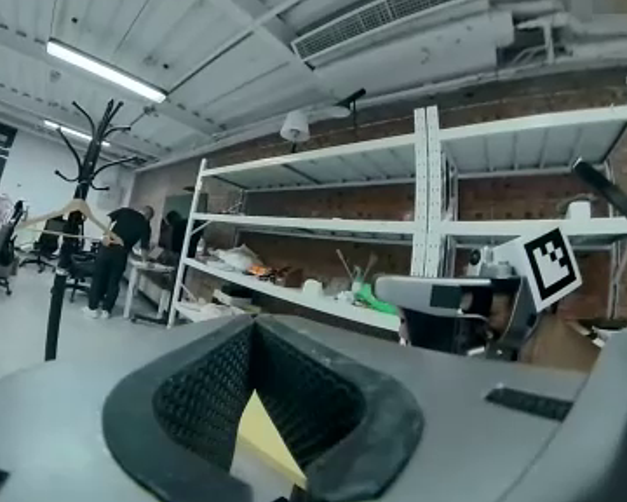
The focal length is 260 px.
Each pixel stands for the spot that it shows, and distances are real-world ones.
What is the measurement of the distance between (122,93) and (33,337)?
2.82 meters

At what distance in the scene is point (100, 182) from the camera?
14.890 feet

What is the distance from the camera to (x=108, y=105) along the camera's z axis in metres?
0.79

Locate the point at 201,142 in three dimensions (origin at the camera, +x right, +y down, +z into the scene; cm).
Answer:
(-169.6, -165.7, 353.0)

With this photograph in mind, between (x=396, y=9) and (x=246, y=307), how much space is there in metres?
2.45

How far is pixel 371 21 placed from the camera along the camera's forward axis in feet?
4.06

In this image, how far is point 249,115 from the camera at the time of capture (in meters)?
2.98

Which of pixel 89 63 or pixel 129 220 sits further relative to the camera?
pixel 129 220

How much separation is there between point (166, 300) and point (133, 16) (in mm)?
3291

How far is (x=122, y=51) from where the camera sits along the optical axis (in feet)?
5.37

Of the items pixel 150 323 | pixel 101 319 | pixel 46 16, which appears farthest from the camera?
pixel 150 323

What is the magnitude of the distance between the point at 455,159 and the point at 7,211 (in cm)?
471.7

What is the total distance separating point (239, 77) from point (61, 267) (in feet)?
7.75

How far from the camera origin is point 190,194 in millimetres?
2797

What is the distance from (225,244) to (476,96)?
2693 millimetres

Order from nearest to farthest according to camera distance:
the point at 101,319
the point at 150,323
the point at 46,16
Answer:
1. the point at 46,16
2. the point at 101,319
3. the point at 150,323

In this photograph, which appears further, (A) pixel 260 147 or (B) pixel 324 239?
(A) pixel 260 147

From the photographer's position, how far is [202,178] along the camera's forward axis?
90.50 inches

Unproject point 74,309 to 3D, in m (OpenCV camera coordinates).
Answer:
(-2.869, 0.906, 2.464)

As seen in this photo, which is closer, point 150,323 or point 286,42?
point 286,42

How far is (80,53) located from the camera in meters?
1.19

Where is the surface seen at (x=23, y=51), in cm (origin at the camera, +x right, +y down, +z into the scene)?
(-287.3, -191.5, 110.3)

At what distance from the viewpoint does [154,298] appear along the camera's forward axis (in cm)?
363.2
